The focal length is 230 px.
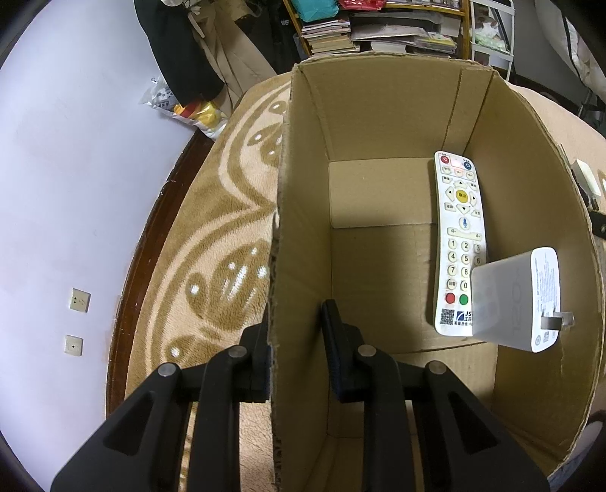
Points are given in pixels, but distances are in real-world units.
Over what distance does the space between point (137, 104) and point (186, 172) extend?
442 millimetres

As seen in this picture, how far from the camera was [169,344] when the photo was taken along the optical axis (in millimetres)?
221

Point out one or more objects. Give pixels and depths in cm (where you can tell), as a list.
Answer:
- white remote control (460, 235): 14.2 cm
- patterned blanket (212, 242): 25.1 cm
- white charger (527, 299)
- cardboard box (379, 125): 15.8 cm

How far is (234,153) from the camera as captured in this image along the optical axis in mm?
305

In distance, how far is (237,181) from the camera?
0.276m

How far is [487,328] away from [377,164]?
0.536 feet

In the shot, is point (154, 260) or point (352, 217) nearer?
point (352, 217)

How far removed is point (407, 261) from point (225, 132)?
0.345 meters

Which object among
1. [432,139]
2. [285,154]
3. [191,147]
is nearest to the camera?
[285,154]

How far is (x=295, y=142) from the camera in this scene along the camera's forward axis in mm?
105

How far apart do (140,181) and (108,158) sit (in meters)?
0.200

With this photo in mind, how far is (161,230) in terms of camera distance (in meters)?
0.953

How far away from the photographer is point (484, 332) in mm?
107

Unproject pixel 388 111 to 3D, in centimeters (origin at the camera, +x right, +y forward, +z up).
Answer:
(6.6, 14.3, 10.1)

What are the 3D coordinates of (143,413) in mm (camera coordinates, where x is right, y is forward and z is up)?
(-47, 45, -50)

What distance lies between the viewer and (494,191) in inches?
5.00

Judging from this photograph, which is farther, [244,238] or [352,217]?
[244,238]

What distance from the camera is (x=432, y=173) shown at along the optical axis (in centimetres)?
17.8
